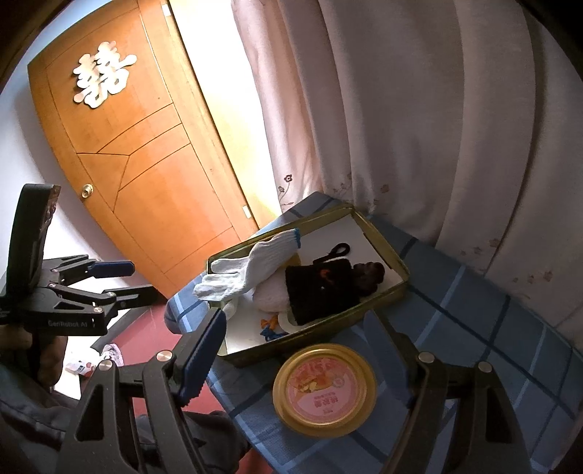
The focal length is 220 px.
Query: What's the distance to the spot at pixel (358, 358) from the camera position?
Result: 0.227 meters
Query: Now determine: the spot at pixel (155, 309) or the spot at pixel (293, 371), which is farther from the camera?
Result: the spot at pixel (155, 309)
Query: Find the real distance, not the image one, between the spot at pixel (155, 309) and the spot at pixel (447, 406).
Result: 1.749 meters
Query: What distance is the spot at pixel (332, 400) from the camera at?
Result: 0.192 meters
